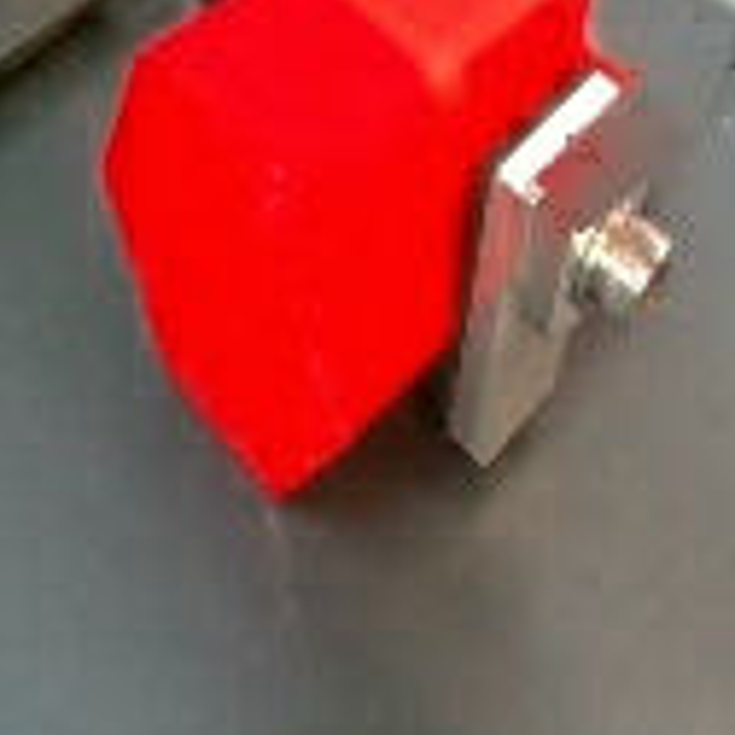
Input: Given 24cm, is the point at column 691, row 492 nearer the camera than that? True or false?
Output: true
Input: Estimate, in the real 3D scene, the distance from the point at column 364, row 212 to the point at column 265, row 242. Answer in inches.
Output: Approximately 0.5in.
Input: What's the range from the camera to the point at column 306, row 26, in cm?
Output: It's 12.6cm away.
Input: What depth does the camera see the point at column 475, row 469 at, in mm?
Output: Close to 142mm.
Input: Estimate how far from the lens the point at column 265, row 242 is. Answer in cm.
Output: It's roughly 11.4cm from the lens.
